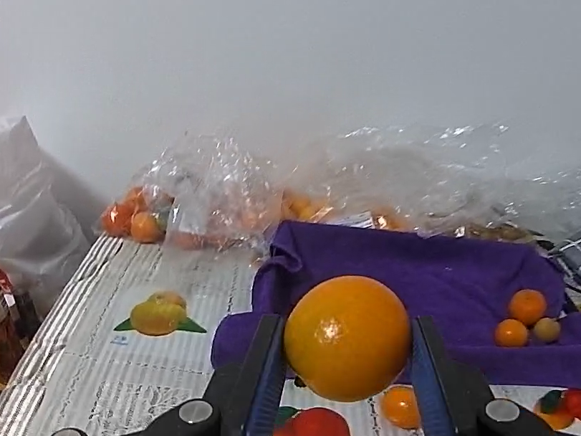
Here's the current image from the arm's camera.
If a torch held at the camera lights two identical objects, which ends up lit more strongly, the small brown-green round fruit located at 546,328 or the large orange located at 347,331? the large orange
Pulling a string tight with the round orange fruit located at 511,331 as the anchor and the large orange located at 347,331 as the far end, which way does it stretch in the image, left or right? left
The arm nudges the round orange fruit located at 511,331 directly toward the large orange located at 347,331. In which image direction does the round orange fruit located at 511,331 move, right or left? left
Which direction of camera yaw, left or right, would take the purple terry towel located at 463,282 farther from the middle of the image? left
